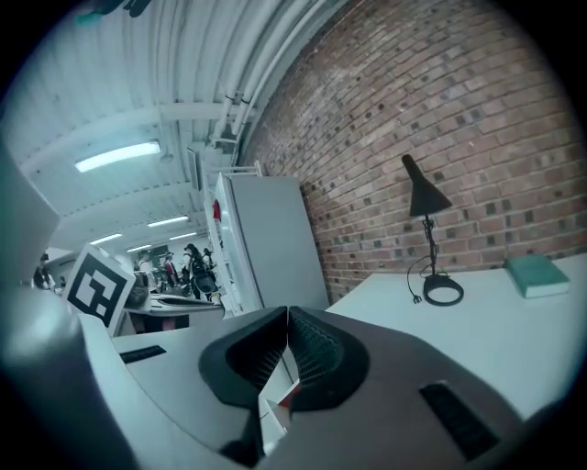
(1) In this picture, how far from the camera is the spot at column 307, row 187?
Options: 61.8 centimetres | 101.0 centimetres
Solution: 101.0 centimetres
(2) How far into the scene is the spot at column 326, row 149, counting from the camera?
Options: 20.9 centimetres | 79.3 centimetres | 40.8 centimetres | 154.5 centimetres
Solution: 79.3 centimetres
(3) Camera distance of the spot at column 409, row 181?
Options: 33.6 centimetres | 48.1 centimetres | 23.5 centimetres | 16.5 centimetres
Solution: 48.1 centimetres
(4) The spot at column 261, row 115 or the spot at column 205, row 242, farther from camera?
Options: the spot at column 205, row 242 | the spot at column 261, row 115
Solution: the spot at column 205, row 242
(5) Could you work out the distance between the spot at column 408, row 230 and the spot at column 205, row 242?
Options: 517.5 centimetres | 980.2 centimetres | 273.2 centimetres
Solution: 517.5 centimetres
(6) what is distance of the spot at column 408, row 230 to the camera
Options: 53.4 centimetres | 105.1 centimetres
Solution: 53.4 centimetres
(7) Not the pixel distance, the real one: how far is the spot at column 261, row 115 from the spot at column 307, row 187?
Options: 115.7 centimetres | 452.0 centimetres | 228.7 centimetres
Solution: 115.7 centimetres
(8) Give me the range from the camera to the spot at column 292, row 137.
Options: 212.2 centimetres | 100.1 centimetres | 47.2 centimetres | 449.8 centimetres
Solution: 100.1 centimetres
